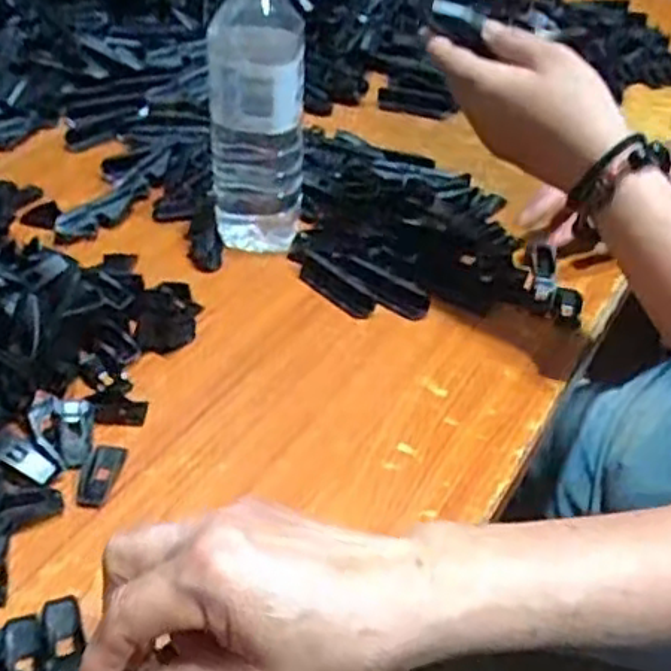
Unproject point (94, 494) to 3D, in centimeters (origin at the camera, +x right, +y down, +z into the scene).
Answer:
(-13.3, 8.8, 46.5)

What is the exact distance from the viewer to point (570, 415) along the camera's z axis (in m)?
0.728

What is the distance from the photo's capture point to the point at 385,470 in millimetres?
489

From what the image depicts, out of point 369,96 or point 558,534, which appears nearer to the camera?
point 558,534

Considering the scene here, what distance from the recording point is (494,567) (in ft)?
1.041

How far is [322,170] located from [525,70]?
250 mm

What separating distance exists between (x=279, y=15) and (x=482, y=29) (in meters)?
0.138

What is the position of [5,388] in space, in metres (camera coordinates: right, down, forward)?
(-0.195, 0.031, 0.500)

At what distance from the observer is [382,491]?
0.478 m

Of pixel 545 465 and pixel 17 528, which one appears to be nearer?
pixel 17 528

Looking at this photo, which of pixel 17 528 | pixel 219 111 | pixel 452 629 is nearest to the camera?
pixel 452 629

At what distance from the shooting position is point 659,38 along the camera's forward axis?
1042mm

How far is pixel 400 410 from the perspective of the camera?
0.526m

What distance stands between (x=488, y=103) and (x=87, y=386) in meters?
0.302

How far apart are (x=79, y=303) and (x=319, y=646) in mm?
326

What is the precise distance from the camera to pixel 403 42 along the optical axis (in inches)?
36.05

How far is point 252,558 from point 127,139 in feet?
1.840

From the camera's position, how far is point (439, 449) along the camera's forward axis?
50.2 cm

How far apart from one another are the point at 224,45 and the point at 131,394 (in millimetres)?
240

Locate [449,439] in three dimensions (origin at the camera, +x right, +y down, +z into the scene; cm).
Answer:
(6.9, 6.3, 51.0)

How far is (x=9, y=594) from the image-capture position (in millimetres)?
417

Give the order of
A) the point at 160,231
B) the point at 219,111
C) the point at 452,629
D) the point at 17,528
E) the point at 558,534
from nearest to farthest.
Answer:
the point at 452,629
the point at 558,534
the point at 17,528
the point at 219,111
the point at 160,231

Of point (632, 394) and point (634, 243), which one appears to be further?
point (632, 394)
